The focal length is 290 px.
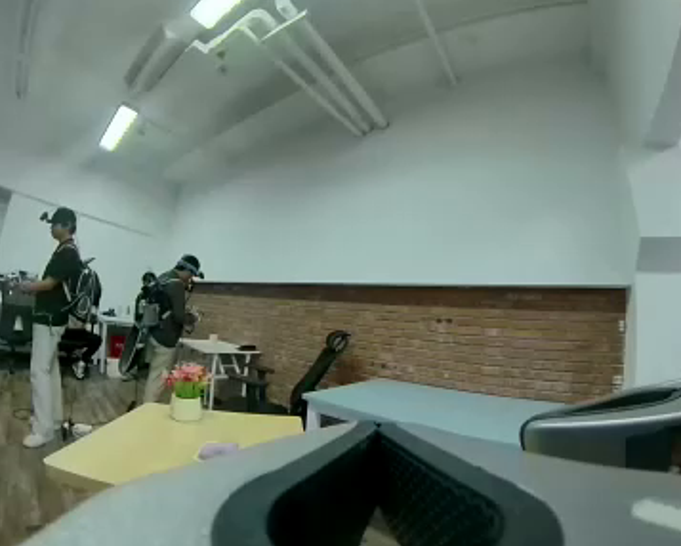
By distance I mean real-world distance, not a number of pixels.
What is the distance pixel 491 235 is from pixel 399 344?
954 millimetres

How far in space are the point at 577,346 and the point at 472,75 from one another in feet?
6.89

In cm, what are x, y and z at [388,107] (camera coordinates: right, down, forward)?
(39.2, -144.8, 229.7)

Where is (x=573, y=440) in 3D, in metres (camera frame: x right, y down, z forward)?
(0.106, 0.078, 0.096)

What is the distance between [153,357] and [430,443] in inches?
110.90

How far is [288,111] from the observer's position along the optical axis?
9.101 feet

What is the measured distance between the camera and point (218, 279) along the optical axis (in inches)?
130.75

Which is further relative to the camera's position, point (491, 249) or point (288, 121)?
point (288, 121)

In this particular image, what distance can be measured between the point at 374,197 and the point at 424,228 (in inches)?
20.11

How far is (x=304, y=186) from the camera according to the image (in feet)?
8.90

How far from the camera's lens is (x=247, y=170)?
3423 mm

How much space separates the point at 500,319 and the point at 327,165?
197.3 centimetres

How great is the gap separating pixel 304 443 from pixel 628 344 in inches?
73.23

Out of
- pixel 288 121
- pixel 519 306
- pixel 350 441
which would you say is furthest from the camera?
pixel 288 121

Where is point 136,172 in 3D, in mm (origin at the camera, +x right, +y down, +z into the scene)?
(-3334, -1622, 4112)

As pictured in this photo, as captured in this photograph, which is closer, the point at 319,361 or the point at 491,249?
the point at 491,249

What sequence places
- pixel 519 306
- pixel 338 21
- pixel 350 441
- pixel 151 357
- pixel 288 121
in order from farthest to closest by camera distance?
pixel 288 121
pixel 151 357
pixel 338 21
pixel 519 306
pixel 350 441

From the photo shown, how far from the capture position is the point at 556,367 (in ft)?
4.33

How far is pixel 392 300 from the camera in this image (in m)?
2.05

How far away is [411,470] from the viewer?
3.09 inches

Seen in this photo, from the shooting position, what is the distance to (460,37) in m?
1.63

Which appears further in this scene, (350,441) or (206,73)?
(206,73)

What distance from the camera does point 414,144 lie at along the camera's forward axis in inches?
81.20
